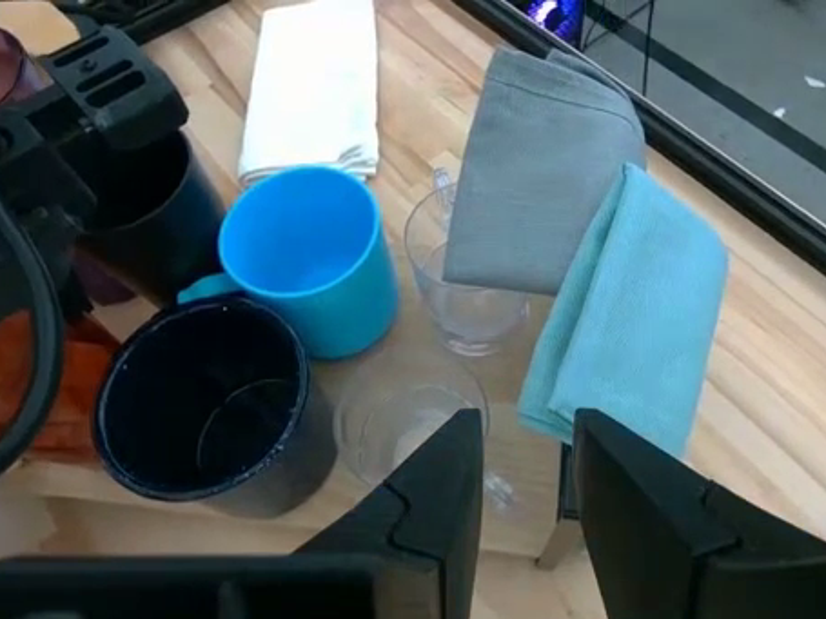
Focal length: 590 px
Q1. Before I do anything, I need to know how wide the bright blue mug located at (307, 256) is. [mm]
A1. I'd estimate 116 mm.

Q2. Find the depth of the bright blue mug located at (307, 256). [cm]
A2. It's roughly 38 cm from the lens.

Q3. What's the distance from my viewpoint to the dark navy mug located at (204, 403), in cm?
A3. Somewhere near 35 cm.

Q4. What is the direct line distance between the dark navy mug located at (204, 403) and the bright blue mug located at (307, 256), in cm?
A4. That's roughly 11 cm.

